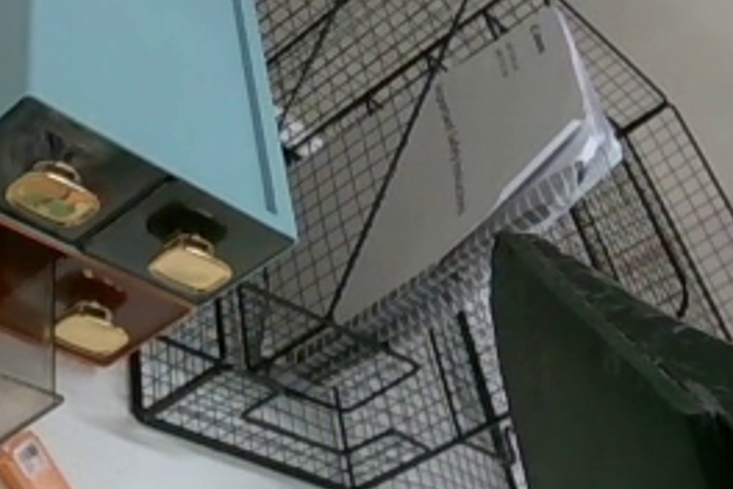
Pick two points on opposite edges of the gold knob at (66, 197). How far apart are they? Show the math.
Actual size ≈ 3.5 cm
Edges: (21, 177), (95, 210)
Apparent size = √((95 - 21)² + (210 - 177)²) = 81 px
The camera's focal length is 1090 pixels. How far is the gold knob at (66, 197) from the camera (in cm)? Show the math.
Depth = focal length · actual size / apparent size = 1090 · 3.5 / 81 = 47.1 cm
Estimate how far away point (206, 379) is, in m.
0.607
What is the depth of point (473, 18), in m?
0.836
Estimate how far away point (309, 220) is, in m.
0.763
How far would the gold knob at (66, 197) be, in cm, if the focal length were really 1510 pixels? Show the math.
Depth = focal length · actual size / apparent size = 1510 · 3.5 / 81 = 65.2 cm
